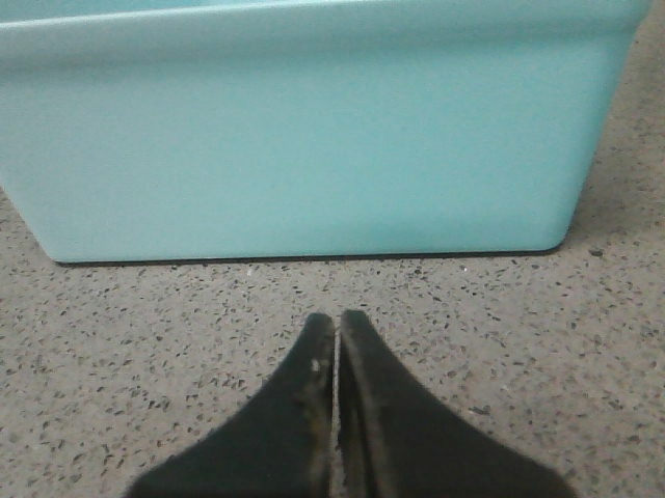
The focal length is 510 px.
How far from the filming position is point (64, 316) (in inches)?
8.12

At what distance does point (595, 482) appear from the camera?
141mm

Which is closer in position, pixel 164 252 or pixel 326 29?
pixel 326 29

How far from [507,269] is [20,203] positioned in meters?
0.199

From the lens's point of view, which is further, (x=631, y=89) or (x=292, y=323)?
(x=631, y=89)

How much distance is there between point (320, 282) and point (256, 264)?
0.032 metres

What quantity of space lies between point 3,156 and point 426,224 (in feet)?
0.533

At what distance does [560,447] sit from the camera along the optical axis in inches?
5.88

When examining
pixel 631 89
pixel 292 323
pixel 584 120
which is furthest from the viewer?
pixel 631 89

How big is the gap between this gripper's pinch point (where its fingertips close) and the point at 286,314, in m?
0.085

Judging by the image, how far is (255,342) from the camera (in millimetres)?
189

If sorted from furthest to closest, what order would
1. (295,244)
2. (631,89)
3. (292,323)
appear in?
(631,89) → (295,244) → (292,323)

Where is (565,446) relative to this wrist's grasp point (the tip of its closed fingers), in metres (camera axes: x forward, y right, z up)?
(0.033, 0.068, -0.030)

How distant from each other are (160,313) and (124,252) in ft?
0.125

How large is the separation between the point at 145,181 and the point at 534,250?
6.22 inches

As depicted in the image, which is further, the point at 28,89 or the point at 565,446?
the point at 28,89

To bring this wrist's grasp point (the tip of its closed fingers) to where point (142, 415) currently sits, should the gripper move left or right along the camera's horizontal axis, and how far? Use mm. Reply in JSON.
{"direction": "left", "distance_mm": 61}

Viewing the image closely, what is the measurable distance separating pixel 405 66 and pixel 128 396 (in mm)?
142

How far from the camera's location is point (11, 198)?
206 mm

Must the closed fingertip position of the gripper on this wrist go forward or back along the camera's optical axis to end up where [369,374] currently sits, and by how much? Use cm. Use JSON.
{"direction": "back", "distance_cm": 3.3}

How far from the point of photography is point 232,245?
8.57 inches

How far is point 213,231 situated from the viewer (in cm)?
21.3

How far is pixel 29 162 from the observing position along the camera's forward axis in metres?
0.194

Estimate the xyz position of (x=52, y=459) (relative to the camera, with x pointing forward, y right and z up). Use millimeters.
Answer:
(157, -85, -70)

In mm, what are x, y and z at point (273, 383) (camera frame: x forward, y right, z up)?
(81, -9, -24)

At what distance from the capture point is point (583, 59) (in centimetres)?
15.8

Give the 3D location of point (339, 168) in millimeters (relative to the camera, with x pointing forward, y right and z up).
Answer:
(188, 2, 22)
